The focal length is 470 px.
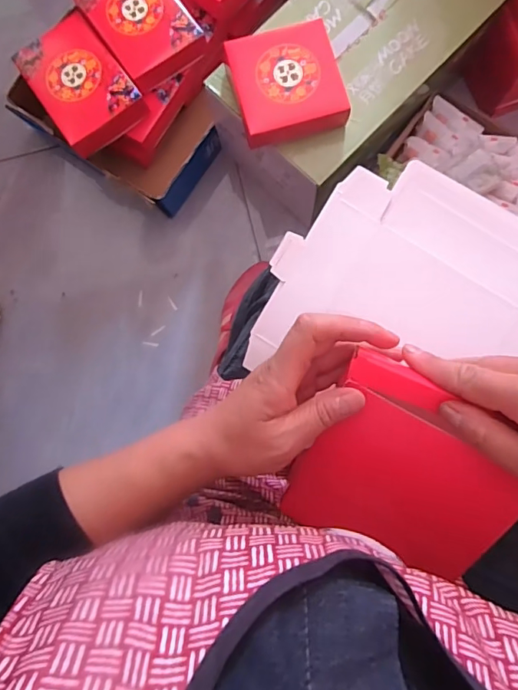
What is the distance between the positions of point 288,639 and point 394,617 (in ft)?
0.14

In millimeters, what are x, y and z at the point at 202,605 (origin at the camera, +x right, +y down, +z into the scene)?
(-22, 100, 195)

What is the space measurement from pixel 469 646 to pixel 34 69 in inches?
34.35

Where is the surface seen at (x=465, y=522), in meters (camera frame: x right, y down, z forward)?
(0.137, 0.116, 0.329)

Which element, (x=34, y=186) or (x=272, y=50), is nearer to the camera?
(x=272, y=50)

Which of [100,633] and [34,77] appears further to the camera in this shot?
[34,77]

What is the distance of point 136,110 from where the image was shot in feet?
2.29

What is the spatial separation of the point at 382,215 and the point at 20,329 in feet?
2.29

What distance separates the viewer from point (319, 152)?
0.60 m

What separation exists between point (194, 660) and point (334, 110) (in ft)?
1.85

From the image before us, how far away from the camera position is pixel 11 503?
309 mm

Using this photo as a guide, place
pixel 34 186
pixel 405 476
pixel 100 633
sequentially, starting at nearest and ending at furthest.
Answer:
pixel 100 633
pixel 405 476
pixel 34 186

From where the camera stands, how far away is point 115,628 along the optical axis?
18.2 centimetres

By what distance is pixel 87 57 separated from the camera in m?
0.69

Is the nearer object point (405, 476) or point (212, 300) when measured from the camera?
point (405, 476)

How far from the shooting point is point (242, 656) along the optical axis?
0.18 meters

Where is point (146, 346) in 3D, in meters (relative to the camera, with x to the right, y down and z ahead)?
(-0.191, -0.002, 0.806)

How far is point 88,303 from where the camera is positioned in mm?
825

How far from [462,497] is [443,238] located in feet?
0.62

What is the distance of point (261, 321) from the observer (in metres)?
0.37

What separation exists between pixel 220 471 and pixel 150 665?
0.13m

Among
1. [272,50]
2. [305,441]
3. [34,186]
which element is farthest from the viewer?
[34,186]

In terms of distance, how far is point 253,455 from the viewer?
0.29m
